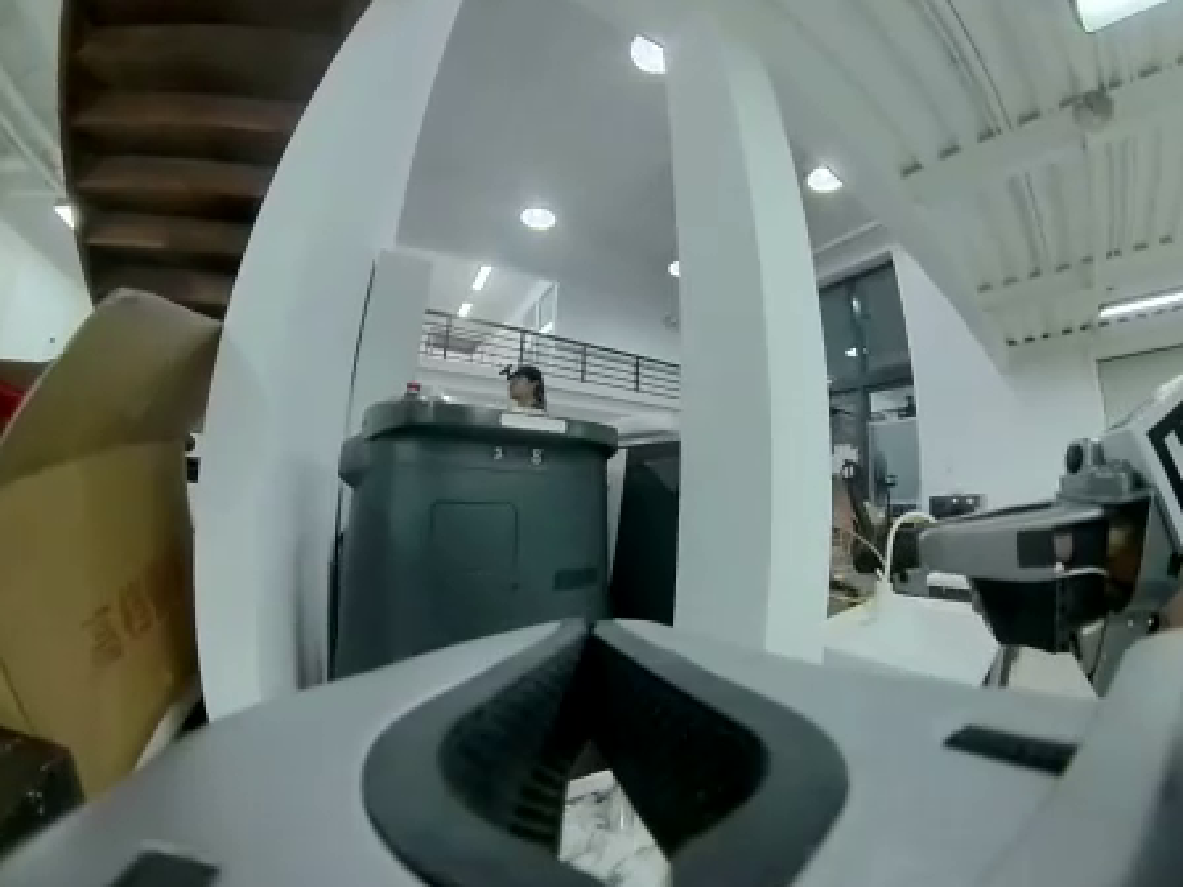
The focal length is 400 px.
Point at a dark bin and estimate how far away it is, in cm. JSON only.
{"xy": [476, 529], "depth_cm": 69.0}
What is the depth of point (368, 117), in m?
0.65
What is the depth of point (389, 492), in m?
0.65
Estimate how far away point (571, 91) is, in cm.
387.8
